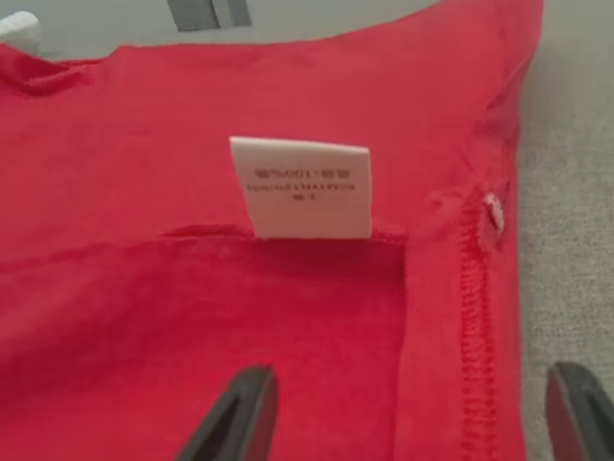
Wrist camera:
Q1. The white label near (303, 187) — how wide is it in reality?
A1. roughly 1.0 in

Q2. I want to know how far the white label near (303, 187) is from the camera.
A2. roughly 5.1 in

